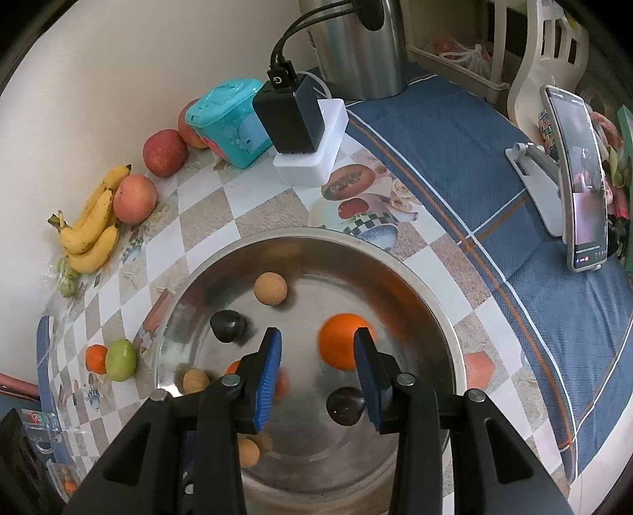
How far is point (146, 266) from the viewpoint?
0.251 m

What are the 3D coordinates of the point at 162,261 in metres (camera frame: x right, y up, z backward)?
(-0.179, 0.013, -0.244)

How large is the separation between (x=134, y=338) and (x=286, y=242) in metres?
0.222

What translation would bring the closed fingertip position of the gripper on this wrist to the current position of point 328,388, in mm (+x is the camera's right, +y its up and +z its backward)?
(8, -47, -31)

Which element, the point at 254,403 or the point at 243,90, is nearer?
the point at 254,403

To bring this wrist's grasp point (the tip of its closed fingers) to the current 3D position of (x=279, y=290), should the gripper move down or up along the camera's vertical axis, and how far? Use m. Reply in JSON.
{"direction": "up", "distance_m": 0.023}

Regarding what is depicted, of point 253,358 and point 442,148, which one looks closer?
point 253,358

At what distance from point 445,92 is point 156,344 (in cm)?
45.5

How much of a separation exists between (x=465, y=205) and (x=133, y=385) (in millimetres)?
395

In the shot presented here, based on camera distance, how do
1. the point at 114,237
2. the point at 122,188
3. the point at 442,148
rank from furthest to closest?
the point at 114,237 > the point at 122,188 > the point at 442,148

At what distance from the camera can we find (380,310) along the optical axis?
16.3 cm

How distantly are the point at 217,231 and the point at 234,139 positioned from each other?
10.0 cm

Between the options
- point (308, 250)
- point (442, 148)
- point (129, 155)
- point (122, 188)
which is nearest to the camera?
point (308, 250)

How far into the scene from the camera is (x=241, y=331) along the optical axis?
0.184 m

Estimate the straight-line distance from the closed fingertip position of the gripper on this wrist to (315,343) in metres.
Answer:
0.048

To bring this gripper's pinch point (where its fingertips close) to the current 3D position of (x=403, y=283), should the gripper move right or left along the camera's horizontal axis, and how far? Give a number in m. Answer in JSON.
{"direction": "right", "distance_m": 0.053}

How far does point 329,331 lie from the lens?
0.146 metres

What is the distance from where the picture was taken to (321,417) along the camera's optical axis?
15.4 cm

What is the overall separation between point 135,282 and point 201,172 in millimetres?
169

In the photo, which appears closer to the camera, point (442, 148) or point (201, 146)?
point (442, 148)

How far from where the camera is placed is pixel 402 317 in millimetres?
151

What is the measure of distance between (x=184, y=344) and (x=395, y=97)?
0.376 m

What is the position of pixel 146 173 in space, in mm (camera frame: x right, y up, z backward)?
(-304, 178, -333)

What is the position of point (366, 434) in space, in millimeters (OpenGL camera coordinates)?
(36, -114, -141)

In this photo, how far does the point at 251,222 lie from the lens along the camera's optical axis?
227 millimetres

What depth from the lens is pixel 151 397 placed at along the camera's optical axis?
0.204ft

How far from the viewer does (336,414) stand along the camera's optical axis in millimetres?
133
